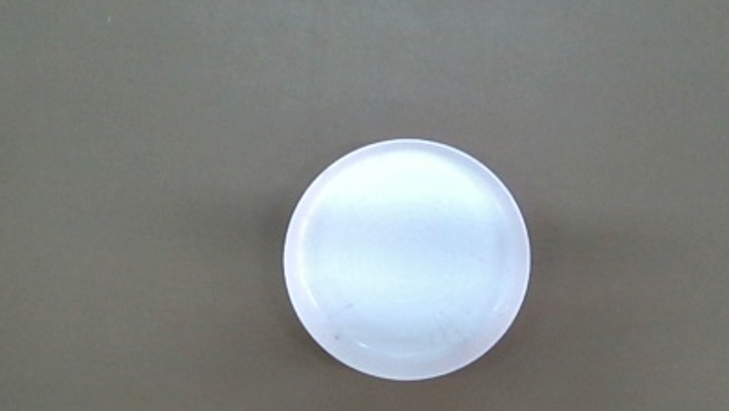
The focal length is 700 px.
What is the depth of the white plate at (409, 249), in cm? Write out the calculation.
True span ≈ 18.3 cm
Edge pixels: (285, 259), (528, 259)
Span in pixels = 528 - 285 = 243 px
Depth = focal length * true span / span in pixels = 700 * 18.3 / 243 = 52.7 cm
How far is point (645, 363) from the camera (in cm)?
55.6
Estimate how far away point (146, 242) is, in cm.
54.1
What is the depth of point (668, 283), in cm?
54.4
